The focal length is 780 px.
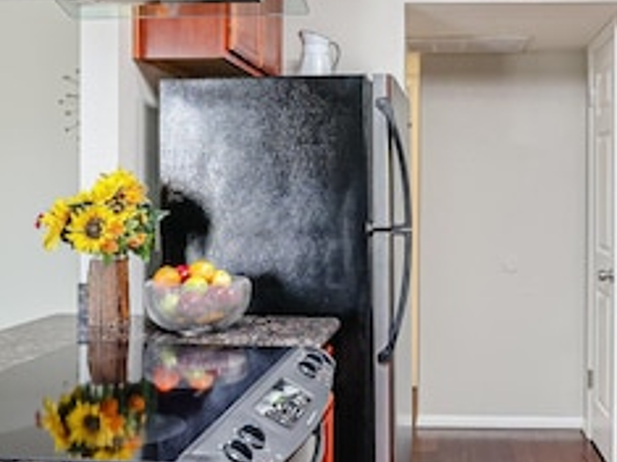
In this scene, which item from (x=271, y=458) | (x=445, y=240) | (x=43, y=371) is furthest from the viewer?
(x=445, y=240)

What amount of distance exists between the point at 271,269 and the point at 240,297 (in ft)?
1.17

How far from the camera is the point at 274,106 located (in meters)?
2.45

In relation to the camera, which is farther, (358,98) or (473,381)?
(473,381)

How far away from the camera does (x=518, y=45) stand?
3882 mm

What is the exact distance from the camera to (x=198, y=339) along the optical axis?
200cm

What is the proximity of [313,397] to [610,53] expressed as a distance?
8.56 ft

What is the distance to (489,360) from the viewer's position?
13.8 feet

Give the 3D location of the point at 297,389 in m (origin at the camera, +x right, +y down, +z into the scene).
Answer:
(-0.01, 0.29, 1.47)

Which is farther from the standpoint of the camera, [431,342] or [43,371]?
[431,342]

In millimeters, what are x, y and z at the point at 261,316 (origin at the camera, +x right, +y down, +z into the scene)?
(-129, 256, 2407)

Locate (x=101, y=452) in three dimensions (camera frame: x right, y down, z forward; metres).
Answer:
(-0.26, 0.29, 1.08)

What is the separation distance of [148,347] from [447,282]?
2.61 meters

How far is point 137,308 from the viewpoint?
2496mm

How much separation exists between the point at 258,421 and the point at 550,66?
11.0ft

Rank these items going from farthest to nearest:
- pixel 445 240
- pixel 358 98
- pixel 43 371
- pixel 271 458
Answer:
pixel 445 240
pixel 358 98
pixel 43 371
pixel 271 458

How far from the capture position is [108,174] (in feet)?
7.32

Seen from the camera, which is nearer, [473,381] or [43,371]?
[43,371]

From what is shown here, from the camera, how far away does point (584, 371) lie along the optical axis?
4.08m

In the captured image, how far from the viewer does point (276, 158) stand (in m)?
2.45

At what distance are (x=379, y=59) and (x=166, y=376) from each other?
195 centimetres

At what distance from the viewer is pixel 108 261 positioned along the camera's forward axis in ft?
6.91

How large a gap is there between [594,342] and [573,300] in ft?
1.14
